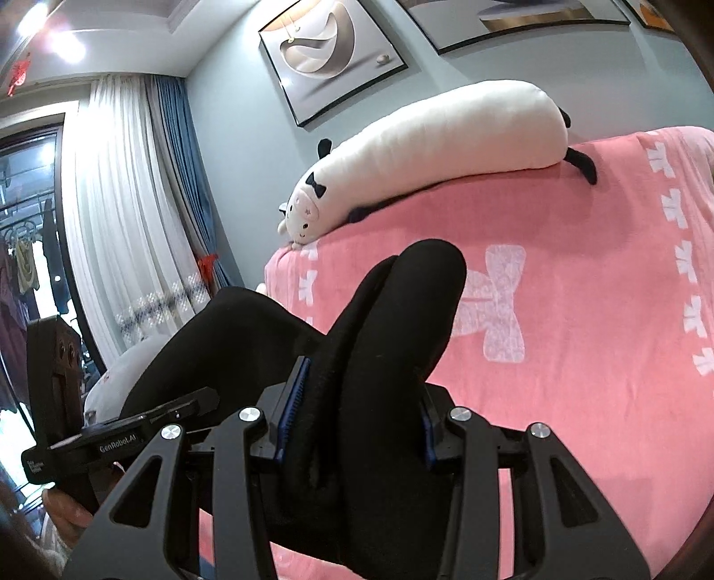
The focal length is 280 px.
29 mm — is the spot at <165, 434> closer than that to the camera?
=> no
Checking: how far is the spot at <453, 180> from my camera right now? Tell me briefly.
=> 668 mm or so.
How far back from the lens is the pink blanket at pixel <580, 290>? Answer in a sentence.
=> It's roughly 464 mm from the lens.
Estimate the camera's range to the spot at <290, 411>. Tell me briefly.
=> Close to 84 mm.
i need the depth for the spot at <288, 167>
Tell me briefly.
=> Roughly 1043 mm from the viewpoint.
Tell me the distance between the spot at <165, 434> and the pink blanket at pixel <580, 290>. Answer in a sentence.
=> That's roughly 689 mm.
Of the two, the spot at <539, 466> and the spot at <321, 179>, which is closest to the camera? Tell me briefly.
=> Going with the spot at <539, 466>.
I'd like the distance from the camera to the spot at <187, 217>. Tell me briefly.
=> 1173 mm, roughly.
